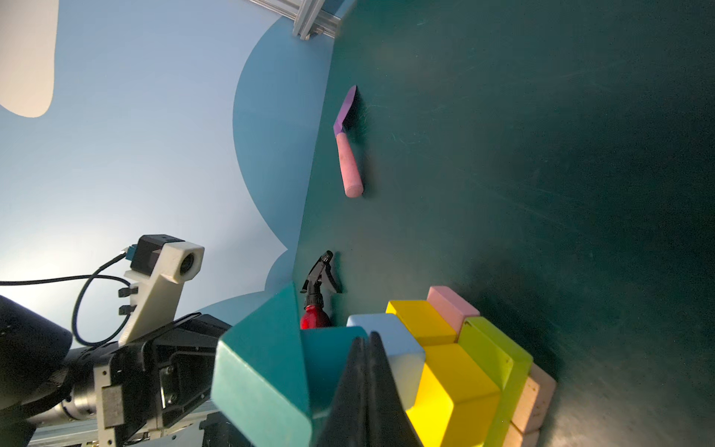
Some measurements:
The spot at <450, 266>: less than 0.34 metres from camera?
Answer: yes
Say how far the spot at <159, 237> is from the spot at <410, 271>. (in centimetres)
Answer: They're about 22 centimetres apart.
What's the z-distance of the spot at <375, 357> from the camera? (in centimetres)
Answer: 8 centimetres or so.
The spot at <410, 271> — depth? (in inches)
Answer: Looks like 9 inches.
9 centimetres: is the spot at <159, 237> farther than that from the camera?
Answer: yes
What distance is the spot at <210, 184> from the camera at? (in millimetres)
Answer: 610 millimetres from the camera.
